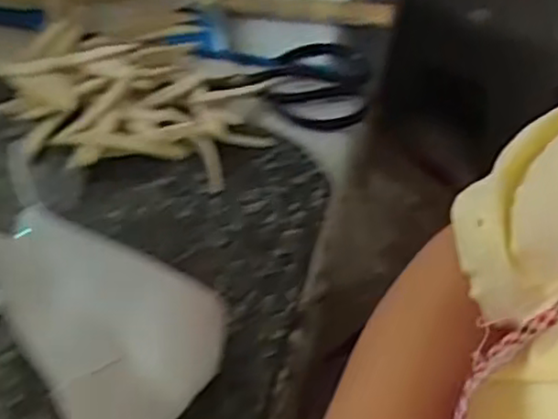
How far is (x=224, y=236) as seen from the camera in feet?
1.619

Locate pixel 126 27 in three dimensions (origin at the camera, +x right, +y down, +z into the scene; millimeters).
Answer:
(-141, -169, 663)

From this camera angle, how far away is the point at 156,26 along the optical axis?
26.23 inches

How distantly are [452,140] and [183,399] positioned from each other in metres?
1.017

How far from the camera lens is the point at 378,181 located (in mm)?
944

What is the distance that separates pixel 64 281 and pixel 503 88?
3.542 ft

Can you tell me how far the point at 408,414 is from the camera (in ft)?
0.983

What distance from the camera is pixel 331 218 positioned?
522 mm

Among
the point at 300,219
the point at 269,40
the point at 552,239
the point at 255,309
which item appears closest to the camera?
the point at 552,239

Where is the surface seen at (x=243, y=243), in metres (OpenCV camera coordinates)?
(-0.024, 0.024, 0.489)

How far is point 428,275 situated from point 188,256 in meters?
0.198

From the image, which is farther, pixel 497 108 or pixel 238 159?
pixel 497 108

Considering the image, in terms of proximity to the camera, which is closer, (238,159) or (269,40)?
(238,159)

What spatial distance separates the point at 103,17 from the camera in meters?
0.657

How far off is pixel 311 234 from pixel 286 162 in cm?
7.2

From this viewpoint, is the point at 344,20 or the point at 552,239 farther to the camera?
the point at 344,20

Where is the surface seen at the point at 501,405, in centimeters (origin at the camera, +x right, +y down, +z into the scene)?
(8.0, 7.0, 24.4)

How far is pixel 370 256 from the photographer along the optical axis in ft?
2.849

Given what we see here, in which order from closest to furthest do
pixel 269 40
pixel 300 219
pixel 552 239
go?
pixel 552 239
pixel 300 219
pixel 269 40

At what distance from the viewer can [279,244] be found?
48.9 cm

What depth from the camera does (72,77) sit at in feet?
1.897

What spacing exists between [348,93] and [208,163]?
15.1cm

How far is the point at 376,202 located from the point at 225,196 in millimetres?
445
